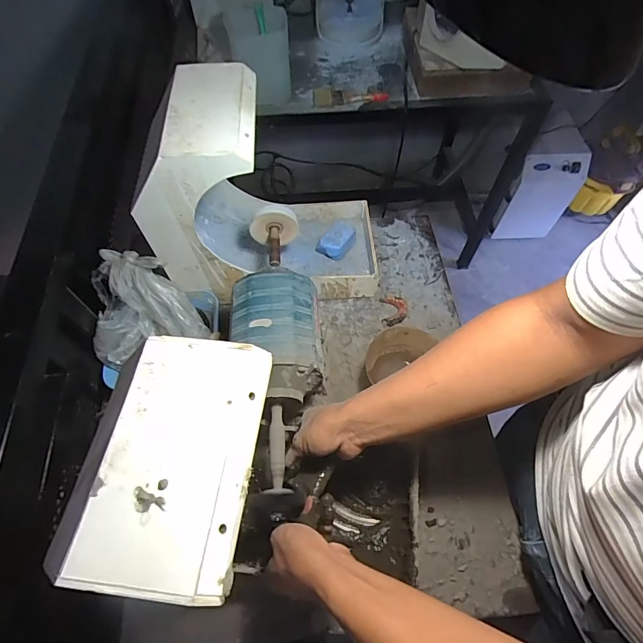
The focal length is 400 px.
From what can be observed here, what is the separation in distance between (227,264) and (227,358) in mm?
337

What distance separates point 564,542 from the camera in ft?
1.290

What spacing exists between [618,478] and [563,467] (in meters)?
0.140

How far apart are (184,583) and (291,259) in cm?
59.4

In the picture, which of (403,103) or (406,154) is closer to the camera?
(403,103)

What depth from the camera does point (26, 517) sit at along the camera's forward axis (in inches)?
22.17

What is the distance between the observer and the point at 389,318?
73.6 centimetres

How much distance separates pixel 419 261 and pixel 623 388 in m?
0.479

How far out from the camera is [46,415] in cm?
60.1

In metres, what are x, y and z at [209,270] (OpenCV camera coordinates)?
(-0.187, -0.084, 0.666)

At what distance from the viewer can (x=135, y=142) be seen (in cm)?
117.8

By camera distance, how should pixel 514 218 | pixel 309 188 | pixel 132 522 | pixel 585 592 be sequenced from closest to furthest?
pixel 132 522
pixel 585 592
pixel 514 218
pixel 309 188

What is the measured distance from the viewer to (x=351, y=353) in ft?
2.318

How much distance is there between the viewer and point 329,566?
0.389 metres

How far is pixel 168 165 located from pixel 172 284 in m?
0.247

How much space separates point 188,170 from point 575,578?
0.595 m

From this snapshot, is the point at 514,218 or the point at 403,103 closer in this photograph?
the point at 403,103

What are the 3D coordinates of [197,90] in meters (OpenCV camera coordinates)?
(-0.160, -0.298, 0.513)

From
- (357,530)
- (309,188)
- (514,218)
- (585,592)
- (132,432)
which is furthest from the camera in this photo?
(309,188)

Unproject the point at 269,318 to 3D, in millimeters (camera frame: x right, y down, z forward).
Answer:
(-69, -5, 530)

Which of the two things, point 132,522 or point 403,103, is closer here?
point 132,522

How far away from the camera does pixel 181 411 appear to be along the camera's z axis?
0.324m

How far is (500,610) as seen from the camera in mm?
522
